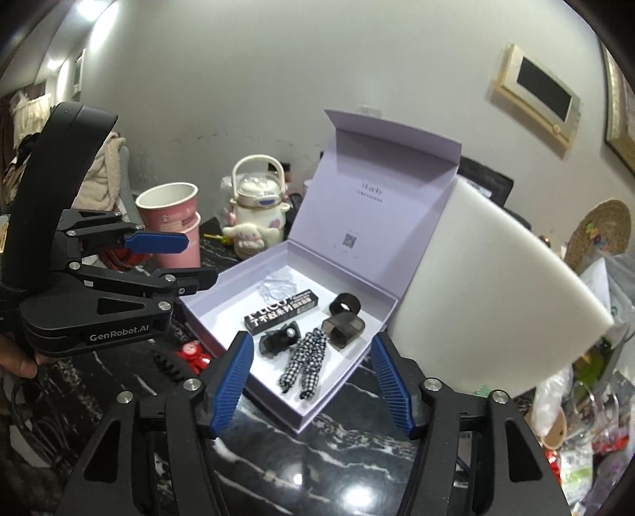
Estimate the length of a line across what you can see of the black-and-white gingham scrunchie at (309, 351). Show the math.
Real span ≈ 3.9 cm
Opposite edges: (290, 356), (320, 368)
Span in the image = sqrt((320 - 290)^2 + (368 - 356)^2) = 32 px
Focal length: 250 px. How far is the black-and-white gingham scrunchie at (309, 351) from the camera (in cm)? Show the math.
Depth = focal length * real span / span in the image = 250 * 3.9 / 32 = 30.5 cm
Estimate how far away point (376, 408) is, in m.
0.262
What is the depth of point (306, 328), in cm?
35.0
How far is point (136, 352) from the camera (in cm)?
26.4
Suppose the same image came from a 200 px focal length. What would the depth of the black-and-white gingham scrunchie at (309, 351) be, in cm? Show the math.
Depth = focal length * real span / span in the image = 200 * 3.9 / 32 = 24.4 cm
